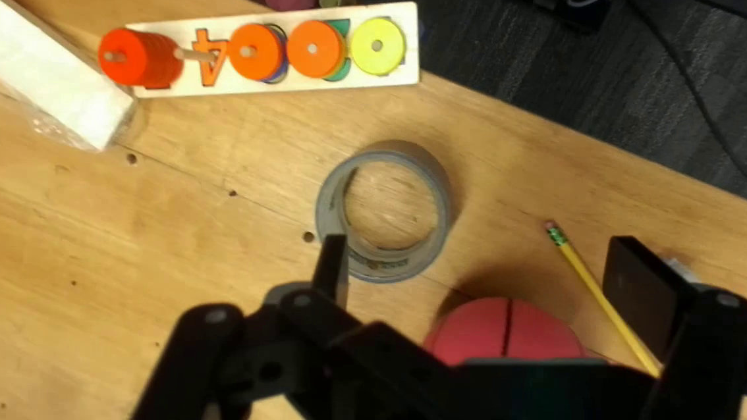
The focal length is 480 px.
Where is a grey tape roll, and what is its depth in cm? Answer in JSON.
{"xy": [381, 266], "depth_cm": 33.9}
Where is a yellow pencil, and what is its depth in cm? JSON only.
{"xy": [556, 234], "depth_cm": 34.1}
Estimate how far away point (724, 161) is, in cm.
115.5
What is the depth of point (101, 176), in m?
0.401
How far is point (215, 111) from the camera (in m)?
0.371
